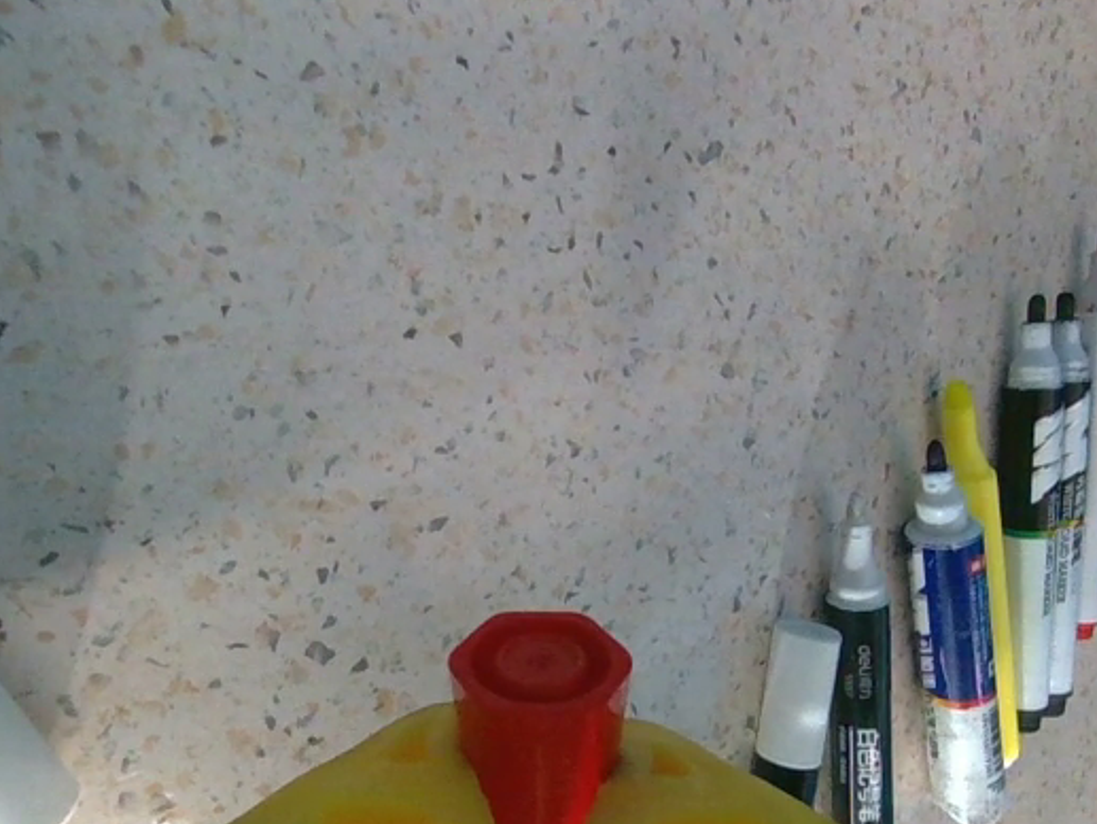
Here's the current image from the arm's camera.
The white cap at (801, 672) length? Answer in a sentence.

The object referred to as the white cap at (801, 672) is roughly 1.3 in long.

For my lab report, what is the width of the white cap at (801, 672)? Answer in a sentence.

To fit around the white cap at (801, 672), the fingers should spread 0.6 in.

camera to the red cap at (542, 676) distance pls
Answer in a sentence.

The range from the camera to the red cap at (542, 676) is 3.1 in.

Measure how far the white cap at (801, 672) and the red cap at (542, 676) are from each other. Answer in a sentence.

Between the white cap at (801, 672) and the red cap at (542, 676), the distance is 5.0 in.

